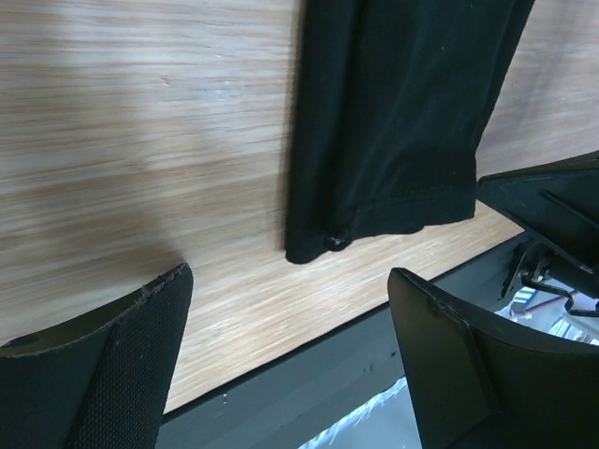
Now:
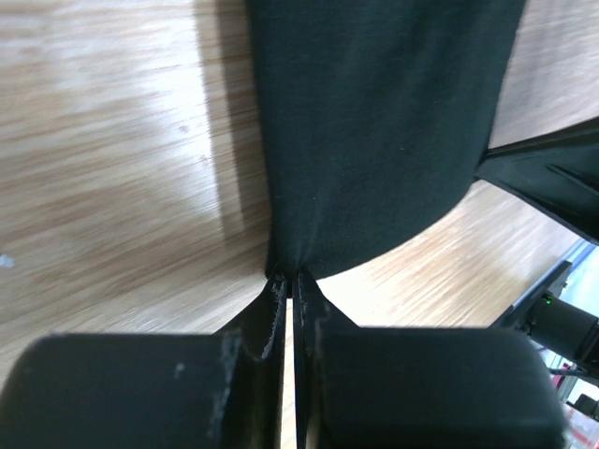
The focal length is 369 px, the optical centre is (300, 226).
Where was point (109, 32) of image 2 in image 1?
out of view
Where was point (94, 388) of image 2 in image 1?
on the gripper
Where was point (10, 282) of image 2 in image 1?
out of view
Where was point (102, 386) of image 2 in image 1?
on the gripper
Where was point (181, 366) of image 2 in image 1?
on the gripper
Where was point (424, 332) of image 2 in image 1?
on the gripper
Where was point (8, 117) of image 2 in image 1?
out of view
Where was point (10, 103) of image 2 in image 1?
out of view
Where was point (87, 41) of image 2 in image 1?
out of view
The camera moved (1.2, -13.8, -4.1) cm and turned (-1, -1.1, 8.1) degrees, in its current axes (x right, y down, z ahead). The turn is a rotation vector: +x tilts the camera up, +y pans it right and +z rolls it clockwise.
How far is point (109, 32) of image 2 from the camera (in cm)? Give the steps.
Same point in image 1: out of view, so can't triangulate
Depth: about 8.7 cm
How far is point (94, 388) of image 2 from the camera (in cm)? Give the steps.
Same point in image 1: it moves with the camera, so can't triangulate
Depth: about 3.0 cm
